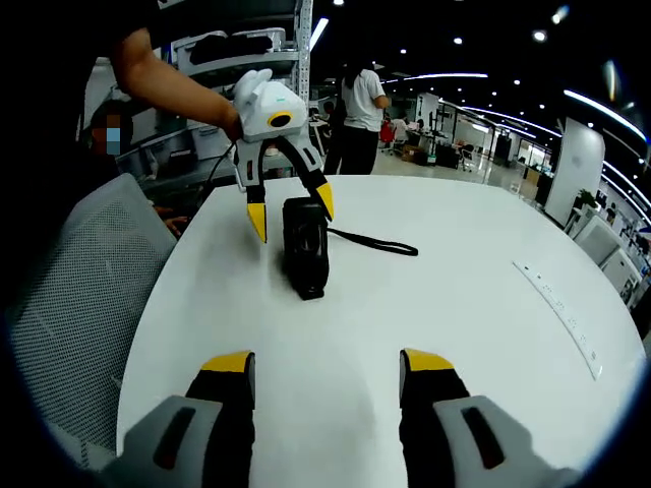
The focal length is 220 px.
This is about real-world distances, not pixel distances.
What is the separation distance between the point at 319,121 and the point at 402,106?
2.888 meters

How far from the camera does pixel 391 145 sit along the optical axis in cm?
447.0

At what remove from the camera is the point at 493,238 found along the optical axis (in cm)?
35.3

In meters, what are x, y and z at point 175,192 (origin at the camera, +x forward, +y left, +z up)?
(1.236, 1.120, 0.424)

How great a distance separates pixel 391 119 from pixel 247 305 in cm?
565.7

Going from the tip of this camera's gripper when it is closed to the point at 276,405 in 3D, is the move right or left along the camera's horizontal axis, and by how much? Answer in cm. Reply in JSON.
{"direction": "left", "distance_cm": 4.6}

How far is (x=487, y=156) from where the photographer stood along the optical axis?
427.2 cm

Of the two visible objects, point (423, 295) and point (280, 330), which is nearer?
point (280, 330)

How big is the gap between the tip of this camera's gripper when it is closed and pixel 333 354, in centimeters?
5.9

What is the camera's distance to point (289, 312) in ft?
0.695

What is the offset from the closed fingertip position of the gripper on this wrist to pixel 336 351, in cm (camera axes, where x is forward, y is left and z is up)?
(5.3, -0.2, -2.8)

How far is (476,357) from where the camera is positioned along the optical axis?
0.162 m

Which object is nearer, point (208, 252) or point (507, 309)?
point (507, 309)

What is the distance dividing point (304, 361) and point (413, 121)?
5.950m

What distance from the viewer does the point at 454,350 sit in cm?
17.2

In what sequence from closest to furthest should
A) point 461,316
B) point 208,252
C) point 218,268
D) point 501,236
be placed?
point 461,316 → point 218,268 → point 208,252 → point 501,236

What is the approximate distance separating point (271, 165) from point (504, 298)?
3.419ft

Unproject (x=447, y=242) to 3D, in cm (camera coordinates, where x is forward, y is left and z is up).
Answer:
(33.0, -20.1, 1.4)

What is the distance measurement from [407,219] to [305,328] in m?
0.290

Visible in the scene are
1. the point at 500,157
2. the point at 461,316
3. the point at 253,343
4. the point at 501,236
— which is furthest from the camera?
the point at 500,157

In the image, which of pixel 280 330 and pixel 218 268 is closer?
pixel 280 330

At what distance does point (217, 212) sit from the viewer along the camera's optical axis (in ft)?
1.292

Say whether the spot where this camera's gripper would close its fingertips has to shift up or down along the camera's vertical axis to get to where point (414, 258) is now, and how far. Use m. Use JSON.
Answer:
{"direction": "up", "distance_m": 0.051}

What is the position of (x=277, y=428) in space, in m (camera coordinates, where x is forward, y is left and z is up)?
(0.117, 0.039, -0.134)

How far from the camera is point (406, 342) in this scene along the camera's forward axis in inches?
7.29

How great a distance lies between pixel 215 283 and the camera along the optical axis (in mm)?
238

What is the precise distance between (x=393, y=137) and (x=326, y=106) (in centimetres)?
169.5
